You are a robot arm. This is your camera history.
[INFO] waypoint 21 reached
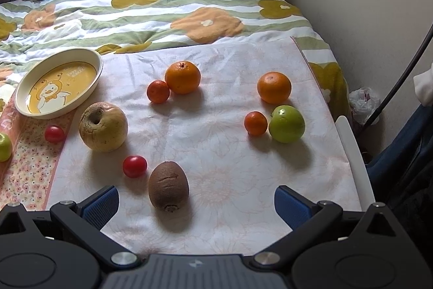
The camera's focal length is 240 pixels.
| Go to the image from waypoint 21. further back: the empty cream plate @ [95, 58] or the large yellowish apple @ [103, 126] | The empty cream plate |
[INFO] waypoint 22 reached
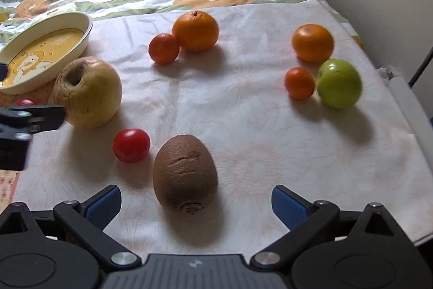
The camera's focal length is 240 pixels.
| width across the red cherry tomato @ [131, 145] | 3.3 centimetres |
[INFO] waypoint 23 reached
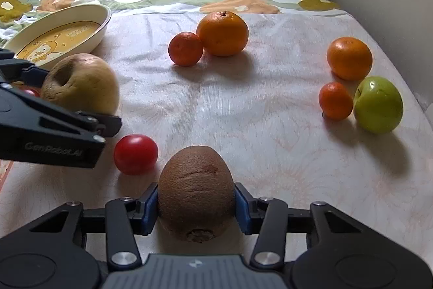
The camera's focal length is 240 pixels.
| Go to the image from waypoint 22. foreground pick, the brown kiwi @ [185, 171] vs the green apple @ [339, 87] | The brown kiwi |
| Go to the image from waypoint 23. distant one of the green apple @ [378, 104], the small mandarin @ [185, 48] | The small mandarin |
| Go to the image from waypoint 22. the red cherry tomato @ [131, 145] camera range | 20.3 centimetres |
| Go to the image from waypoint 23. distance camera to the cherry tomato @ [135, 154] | 16.9 centimetres |
